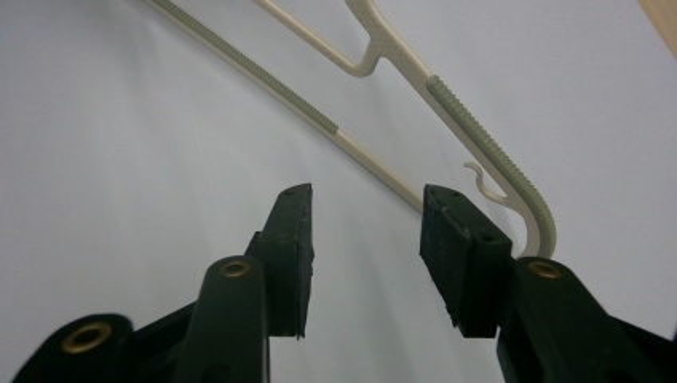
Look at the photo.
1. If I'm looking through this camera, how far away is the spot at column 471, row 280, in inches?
approximately 3.0 in
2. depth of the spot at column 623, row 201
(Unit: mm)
approximately 233 mm
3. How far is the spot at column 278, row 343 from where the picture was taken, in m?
approximately 0.180 m
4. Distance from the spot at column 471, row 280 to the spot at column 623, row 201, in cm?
approximately 22.8 cm
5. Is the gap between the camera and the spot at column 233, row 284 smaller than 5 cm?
no
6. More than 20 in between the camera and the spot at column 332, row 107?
no
